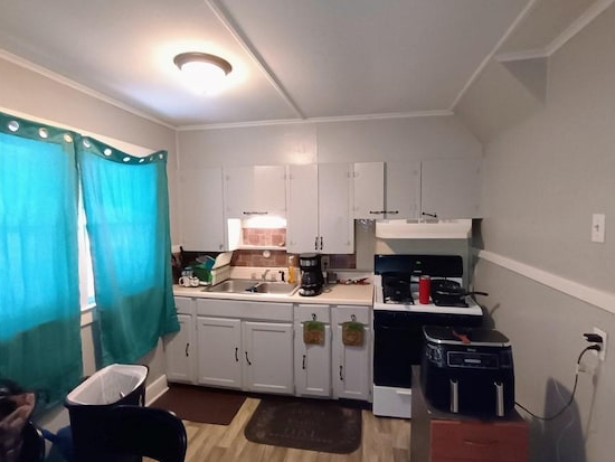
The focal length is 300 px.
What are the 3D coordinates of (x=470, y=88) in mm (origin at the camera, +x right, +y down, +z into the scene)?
(1141, -994, 2094)

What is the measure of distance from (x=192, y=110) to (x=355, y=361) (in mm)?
2544

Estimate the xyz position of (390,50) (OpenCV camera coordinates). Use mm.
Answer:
(451, -972, 1622)

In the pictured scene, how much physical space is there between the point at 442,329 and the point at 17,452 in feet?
6.79

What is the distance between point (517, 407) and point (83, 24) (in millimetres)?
3155

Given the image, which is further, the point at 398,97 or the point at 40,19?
the point at 398,97

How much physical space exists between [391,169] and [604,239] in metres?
1.69

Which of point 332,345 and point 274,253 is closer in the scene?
point 332,345

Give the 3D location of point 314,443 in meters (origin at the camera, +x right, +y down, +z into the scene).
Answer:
(0.05, 1.51, 2.12)

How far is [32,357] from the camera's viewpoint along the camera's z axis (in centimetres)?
165

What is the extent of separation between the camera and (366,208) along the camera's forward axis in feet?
8.95

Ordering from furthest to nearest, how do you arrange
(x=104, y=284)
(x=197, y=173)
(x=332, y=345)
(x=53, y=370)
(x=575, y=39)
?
(x=197, y=173)
(x=332, y=345)
(x=104, y=284)
(x=53, y=370)
(x=575, y=39)

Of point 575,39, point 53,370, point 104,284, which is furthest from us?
point 104,284

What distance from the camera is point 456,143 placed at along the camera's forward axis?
8.61ft

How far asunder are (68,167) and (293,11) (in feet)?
5.31

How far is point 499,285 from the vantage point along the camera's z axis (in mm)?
2155

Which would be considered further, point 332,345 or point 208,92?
point 332,345

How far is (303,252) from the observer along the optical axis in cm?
286

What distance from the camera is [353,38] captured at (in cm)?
150

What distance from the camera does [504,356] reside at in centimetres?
142

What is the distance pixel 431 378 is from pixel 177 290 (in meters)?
2.32

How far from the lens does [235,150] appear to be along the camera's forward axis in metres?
3.03

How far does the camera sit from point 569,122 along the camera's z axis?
55.2 inches
